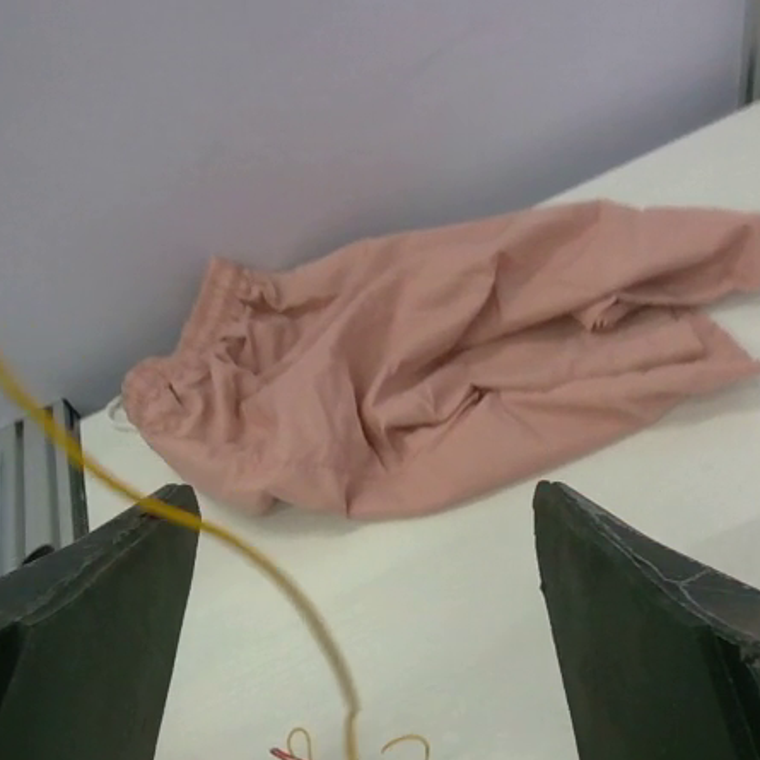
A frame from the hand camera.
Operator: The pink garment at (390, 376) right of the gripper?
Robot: yes
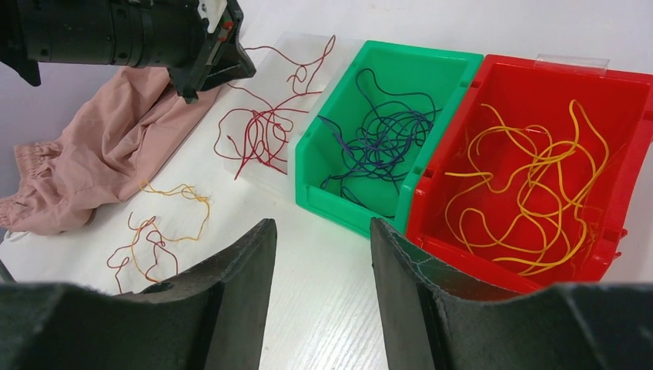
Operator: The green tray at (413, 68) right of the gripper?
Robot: yes
